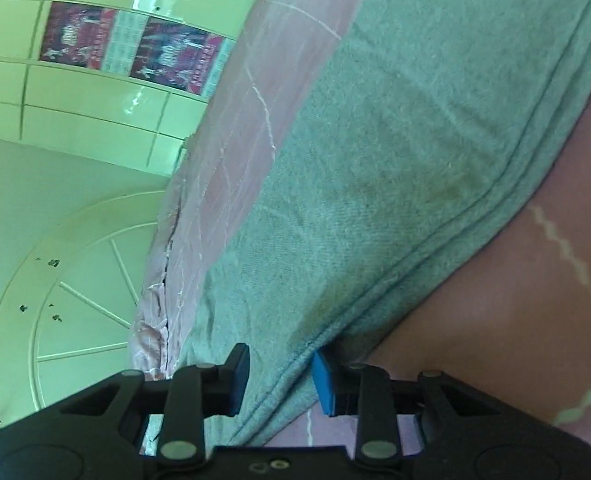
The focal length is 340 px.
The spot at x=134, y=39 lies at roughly 1.48 m from the camera.
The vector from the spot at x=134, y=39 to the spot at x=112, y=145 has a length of 0.69 m.
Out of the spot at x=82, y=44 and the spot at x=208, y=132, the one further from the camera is the spot at x=82, y=44.
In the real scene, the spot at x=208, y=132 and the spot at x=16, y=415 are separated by 1.13 m, point to point.
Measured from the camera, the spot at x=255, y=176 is 0.41 m away.
